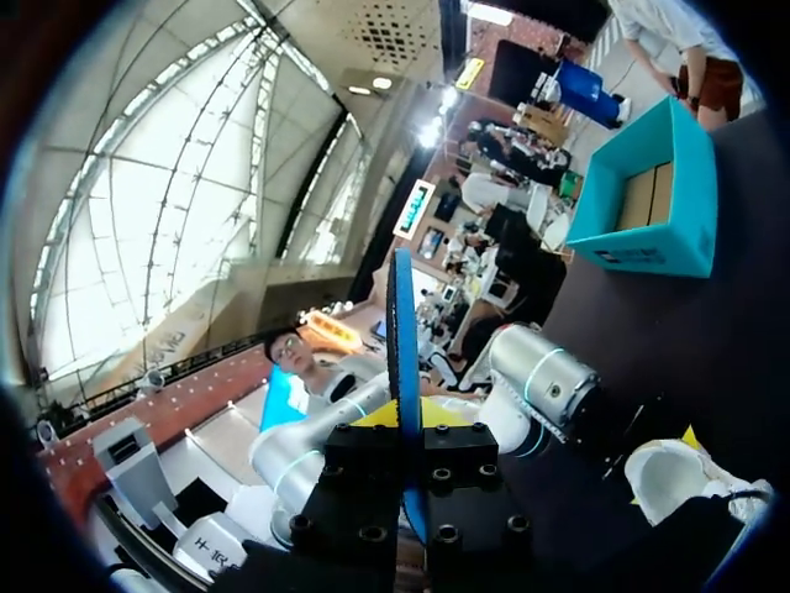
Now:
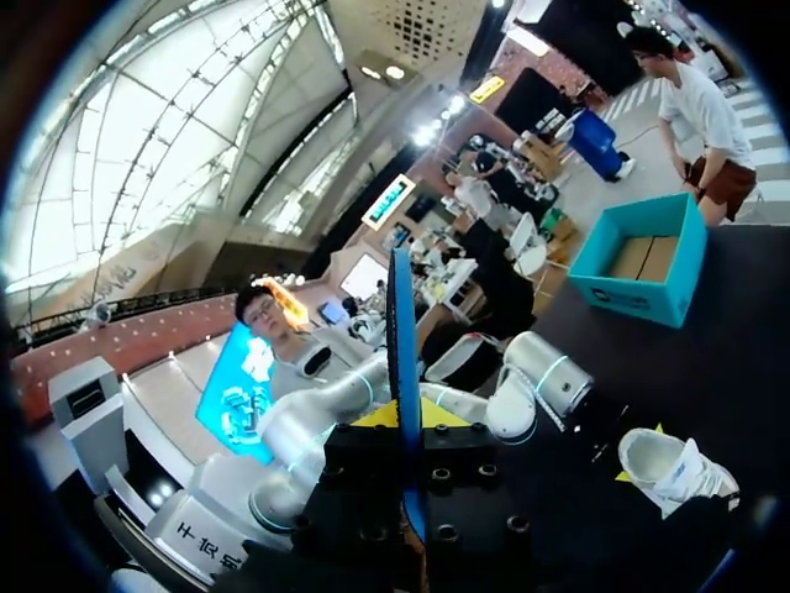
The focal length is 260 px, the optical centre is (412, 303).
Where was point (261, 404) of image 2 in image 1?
hidden
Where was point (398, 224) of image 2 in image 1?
[429, 228]
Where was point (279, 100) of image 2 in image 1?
[281, 140]
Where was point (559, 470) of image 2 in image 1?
[576, 481]
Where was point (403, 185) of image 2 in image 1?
[423, 190]
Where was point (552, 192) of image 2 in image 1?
[564, 156]
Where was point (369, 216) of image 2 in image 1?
[400, 228]
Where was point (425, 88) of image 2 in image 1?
[415, 89]
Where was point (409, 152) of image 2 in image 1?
[419, 156]
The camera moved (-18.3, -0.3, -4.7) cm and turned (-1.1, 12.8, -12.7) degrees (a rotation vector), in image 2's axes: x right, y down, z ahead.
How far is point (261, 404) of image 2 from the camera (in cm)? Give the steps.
In image 1: hidden, so can't triangulate
Estimated depth ≈ 129.9 cm
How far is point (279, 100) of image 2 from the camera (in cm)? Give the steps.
In image 1: (281, 140)
Lens distortion: too large to triangulate
Estimated depth ≈ 310.5 cm
